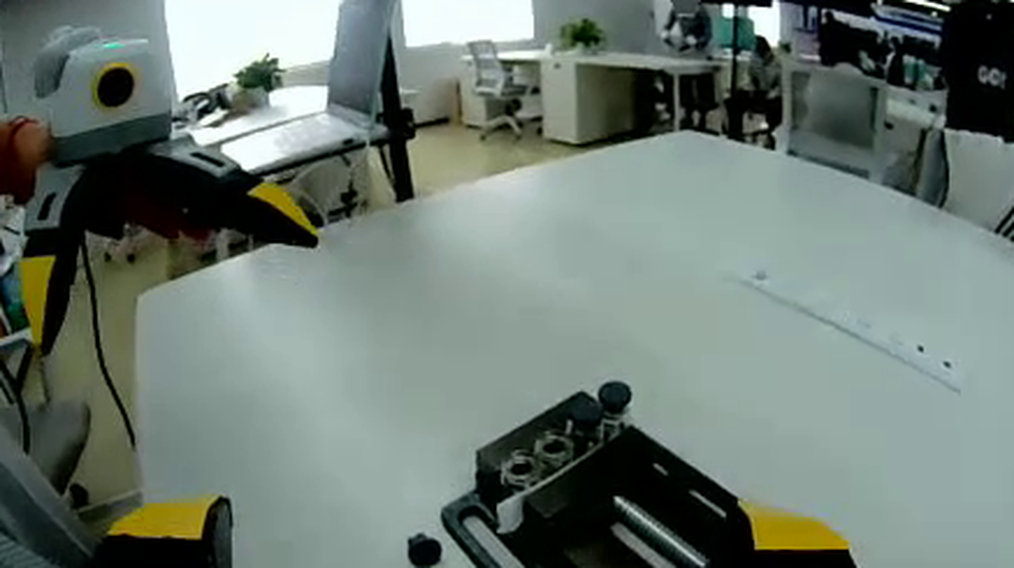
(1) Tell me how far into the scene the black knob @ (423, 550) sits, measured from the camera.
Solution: Approximately 9.2 inches
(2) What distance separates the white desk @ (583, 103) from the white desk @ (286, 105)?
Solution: Approximately 92.9 inches
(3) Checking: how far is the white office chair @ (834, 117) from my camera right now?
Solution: Approximately 60.3 inches
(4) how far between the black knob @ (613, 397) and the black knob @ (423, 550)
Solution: Approximately 5.2 inches
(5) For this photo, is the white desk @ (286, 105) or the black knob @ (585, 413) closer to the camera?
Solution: The black knob
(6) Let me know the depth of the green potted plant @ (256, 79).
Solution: Approximately 106.1 inches
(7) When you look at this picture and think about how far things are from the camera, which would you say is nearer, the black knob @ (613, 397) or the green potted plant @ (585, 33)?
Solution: The black knob
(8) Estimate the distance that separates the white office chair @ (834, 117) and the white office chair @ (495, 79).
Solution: Approximately 125.7 inches
